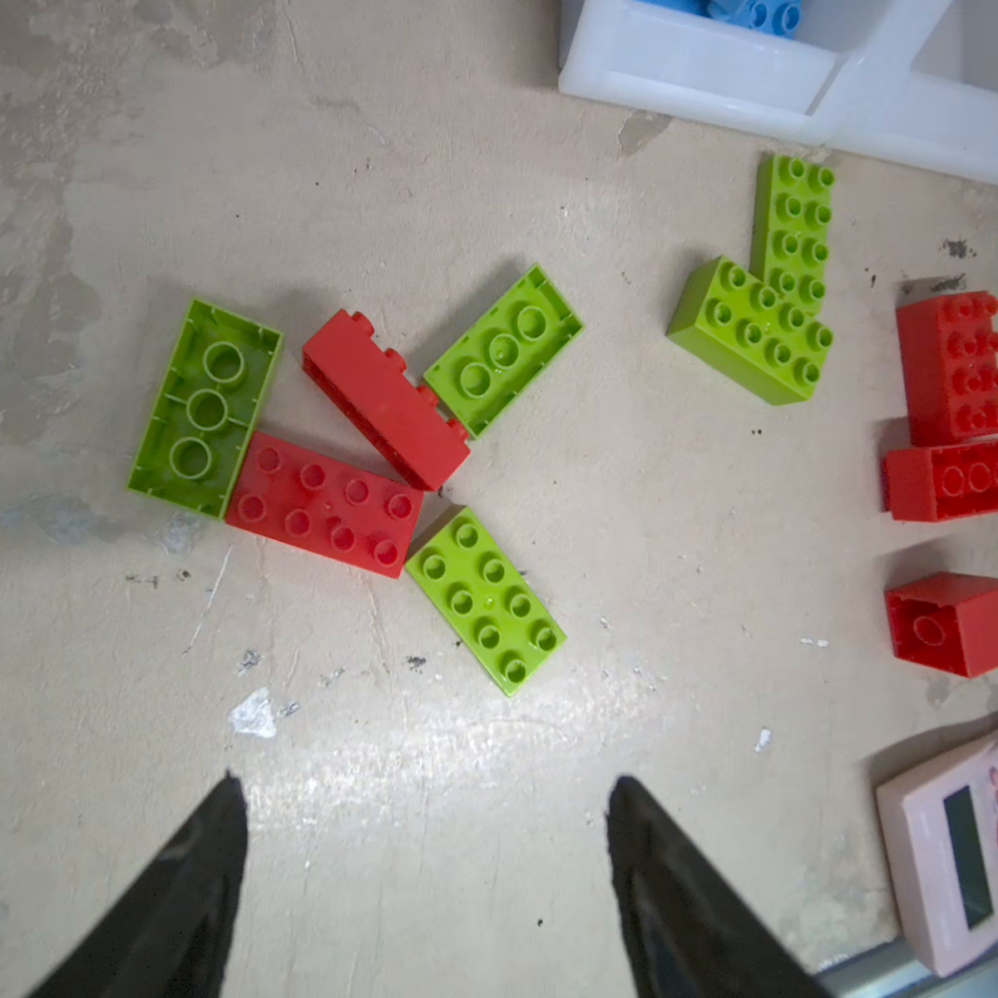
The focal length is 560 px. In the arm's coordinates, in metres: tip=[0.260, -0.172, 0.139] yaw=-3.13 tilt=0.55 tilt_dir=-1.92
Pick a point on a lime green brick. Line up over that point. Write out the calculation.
Lime green brick: at (221, 365)
Where the gripper would land: (351, 637)
Error right in the picture ≈ -0.047 m
Error up in the picture ≈ 0.094 m
Picture right, in the arm's axes = (cos(yaw), sin(yaw)) = (cos(-3.13), sin(-3.13)) = (-1.000, -0.012)
Picture up, in the arm's axes = (-sin(yaw), cos(yaw)) = (0.012, -1.000)
Move = error right · picture right + error up · picture up = -0.047 · (-1.000, -0.012) + 0.094 · (0.012, -1.000) = (0.048, -0.093) m
Goal = tip + move = (0.260, -0.172) + (0.048, -0.093) = (0.308, -0.265) m
Length of the move = √(0.048² + (-0.093)²) = 0.105 m
Already lined up (within 0.02 m)? 0.105 ≥ 0.02, so no
